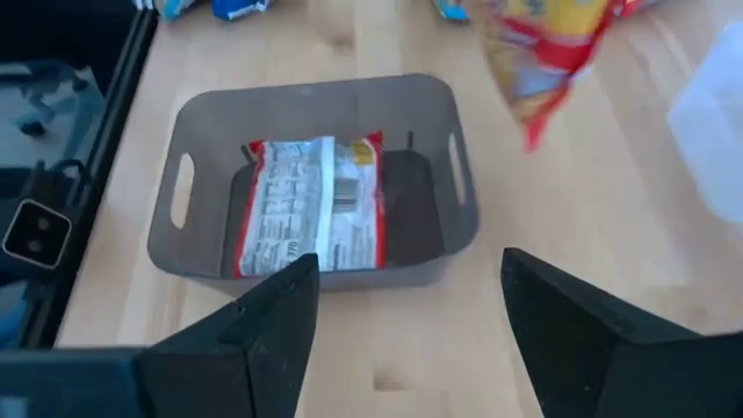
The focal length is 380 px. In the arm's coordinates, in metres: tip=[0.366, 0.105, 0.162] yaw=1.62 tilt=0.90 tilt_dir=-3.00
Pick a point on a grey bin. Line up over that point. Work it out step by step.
Grey bin: pixel (403, 106)
Where the gripper would land: (414, 365)
Gap right in the picture ≈ 0.001 m
Gap up in the picture ≈ 0.179 m
Picture right, in the arm's axes = (cos(yaw), sin(yaw)) = (cos(1.62), sin(1.62)) = (-0.049, 0.999)
Picture up, in the arm's axes = (-sin(yaw), cos(yaw)) = (-0.999, -0.049)
Move = gap right × picture right + gap up × picture up = 0.001 × (-0.049, 0.999) + 0.179 × (-0.999, -0.049) = (-0.179, -0.008) m
Target = tip + move = (0.366, 0.105) + (-0.179, -0.008) = (0.187, 0.097) m
Length of the move = √((-0.179)² + (-0.008)²) = 0.179 m
Lined up already (within 0.02 m)? 0.179 ≥ 0.02, so no
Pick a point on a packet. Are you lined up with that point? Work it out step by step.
Packet: pixel (316, 203)
Where the gripper would land: (414, 365)
Gap right in the picture ≈ -0.065 m
Gap up in the picture ≈ 0.104 m
Picture right, in the arm's axes = (cos(yaw), sin(yaw)) = (cos(1.62), sin(1.62)) = (-0.049, 0.999)
Picture up, in the arm's axes = (-sin(yaw), cos(yaw)) = (-0.999, -0.049)
Move = gap right × picture right + gap up × picture up = -0.065 × (-0.049, 0.999) + 0.104 × (-0.999, -0.049) = (-0.101, -0.070) m
Target = tip + move = (0.366, 0.105) + (-0.101, -0.070) = (0.265, 0.035) m
Length of the move = √((-0.101)² + (-0.070)²) = 0.123 m
Lined up (within 0.02 m)? 0.123 ≥ 0.02, so no
